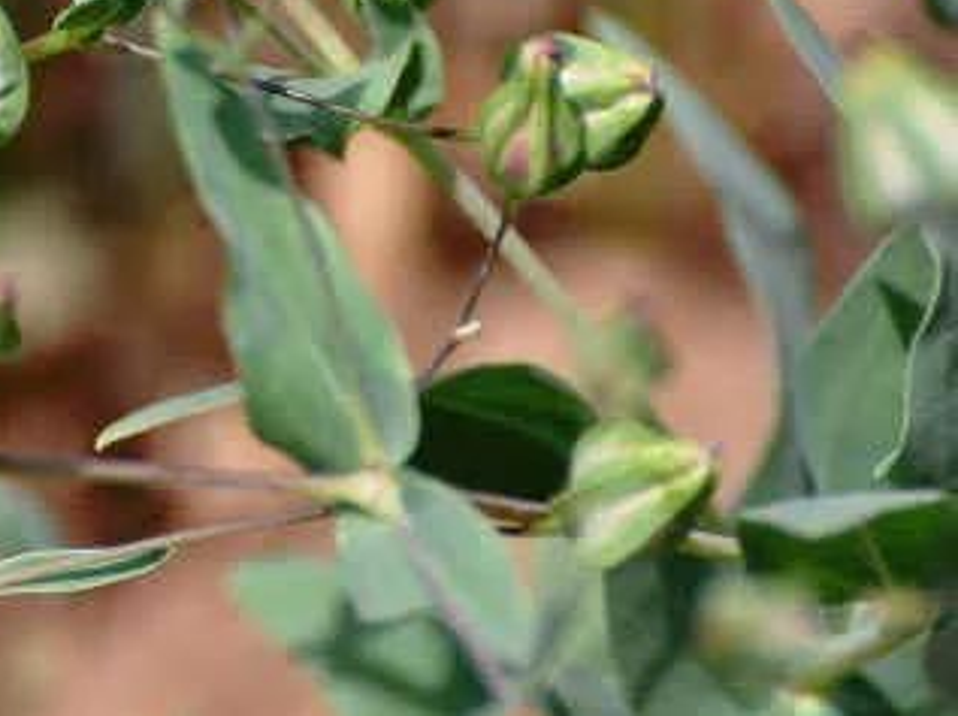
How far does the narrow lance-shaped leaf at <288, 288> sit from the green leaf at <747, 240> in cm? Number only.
7.3

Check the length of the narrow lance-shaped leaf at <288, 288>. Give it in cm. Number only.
3.4

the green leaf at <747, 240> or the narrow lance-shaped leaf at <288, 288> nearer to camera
narrow lance-shaped leaf

